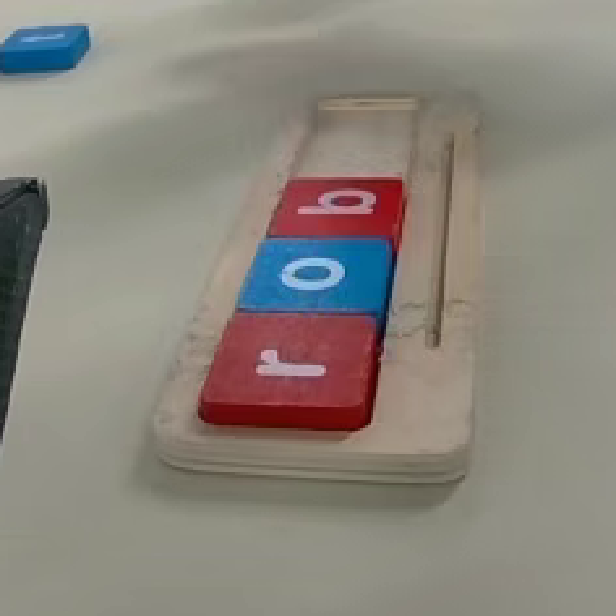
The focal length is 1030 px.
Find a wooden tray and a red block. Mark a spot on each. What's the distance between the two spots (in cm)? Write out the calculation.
Wooden tray: at (418, 431), depth: about 18.0 cm
Red block: at (285, 371), depth: about 19.1 cm
Gap in the image plane: about 2.5 cm
Depth gap = 19.1 - 18.0 = 1.1 cm
Total distance = sqrt(gap in the image plane^2 + depth gap^2) = sqrt(2.5^2 + 1.1^2) = 2.7 cm
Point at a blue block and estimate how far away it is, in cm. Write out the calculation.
Pixel: (298, 275)
Edges: (248, 271), (388, 279)
Size in pixels = sqrt((388 - 248)^2 + (279 - 271)^2) = 140 px
Real size: about 3.1 cm
Depth = focal length * real size / size in pixels = 1030 * 3.1 / 140 = 22.8 cm
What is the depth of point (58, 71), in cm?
37.6
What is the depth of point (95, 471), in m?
0.188
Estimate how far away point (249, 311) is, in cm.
21.0
